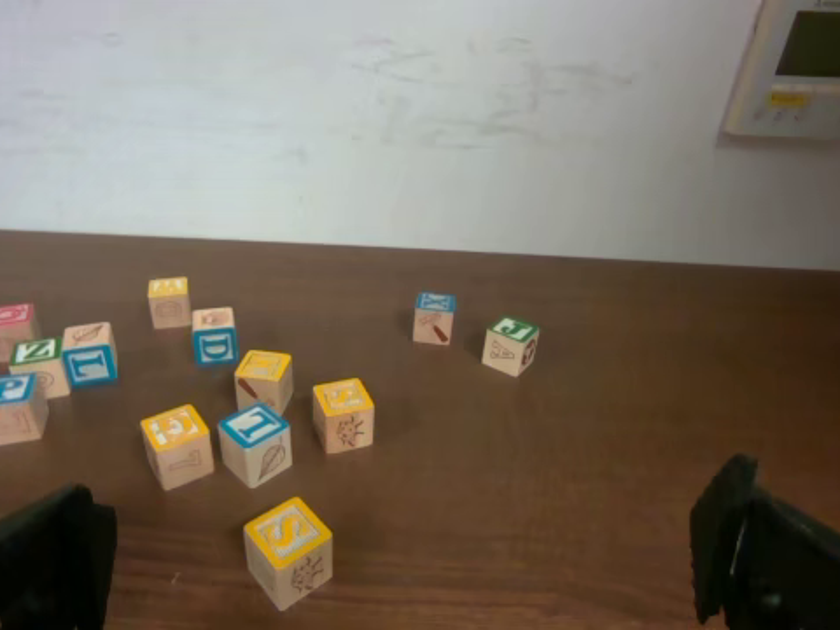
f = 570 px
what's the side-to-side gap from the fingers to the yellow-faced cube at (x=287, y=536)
Roughly 0.040 m to the left.
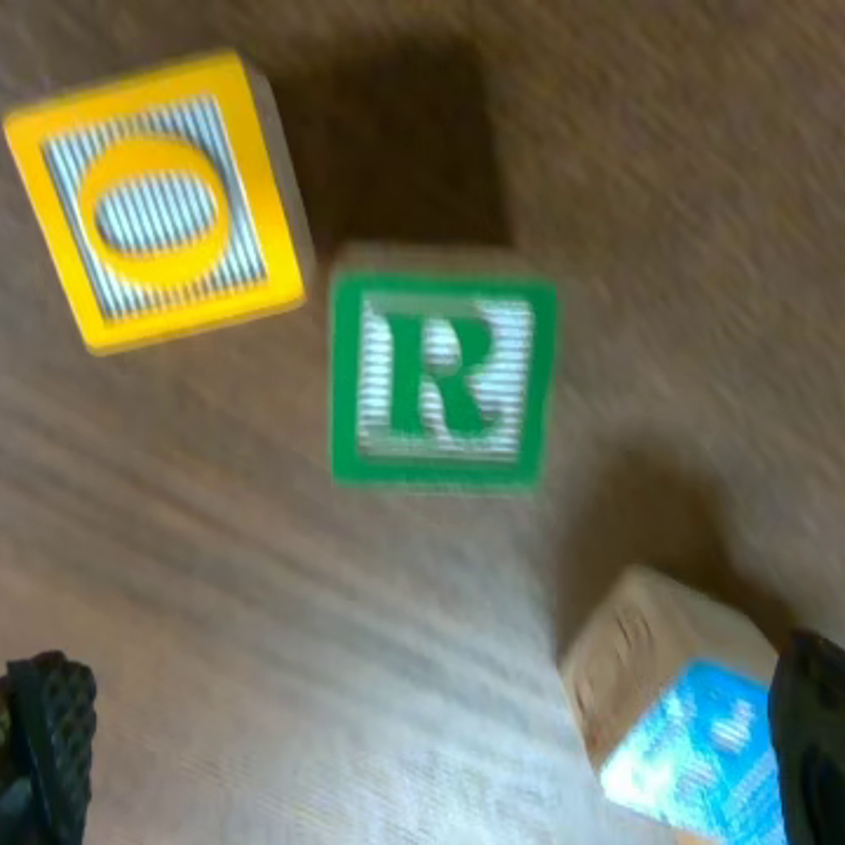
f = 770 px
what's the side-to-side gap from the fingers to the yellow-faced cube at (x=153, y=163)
Roughly 0.030 m to the left.
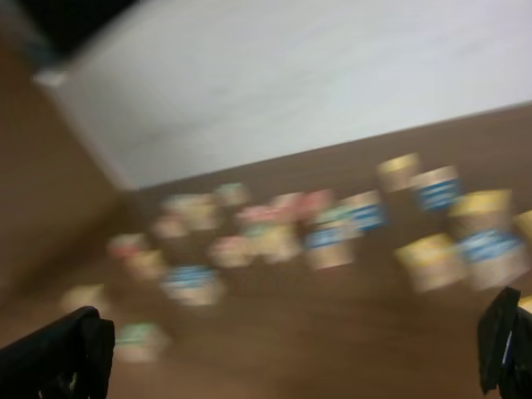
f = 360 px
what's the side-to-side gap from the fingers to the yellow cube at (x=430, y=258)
Roughly 0.128 m to the right.
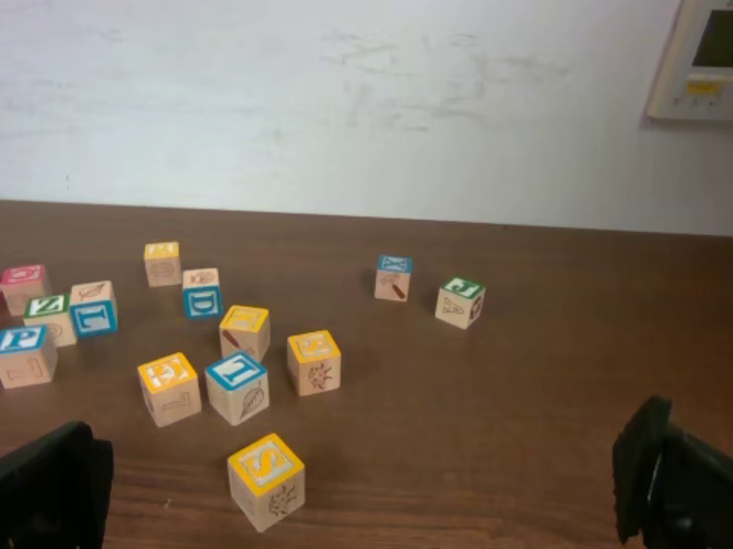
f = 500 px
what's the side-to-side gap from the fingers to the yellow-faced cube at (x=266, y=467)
Roughly 0.038 m to the left.
